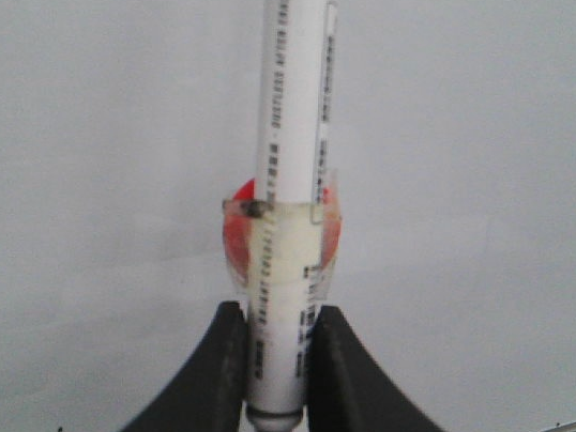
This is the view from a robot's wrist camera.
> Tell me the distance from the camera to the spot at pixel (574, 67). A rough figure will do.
7 inches
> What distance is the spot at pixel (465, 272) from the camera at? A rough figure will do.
8 inches
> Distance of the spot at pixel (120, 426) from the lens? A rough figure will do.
8 inches
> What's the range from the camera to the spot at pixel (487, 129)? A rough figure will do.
7 inches
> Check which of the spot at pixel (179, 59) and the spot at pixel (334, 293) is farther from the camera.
The spot at pixel (334, 293)
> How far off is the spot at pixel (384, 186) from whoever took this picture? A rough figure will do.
7 inches
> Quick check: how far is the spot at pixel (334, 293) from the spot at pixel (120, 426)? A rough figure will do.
4 inches
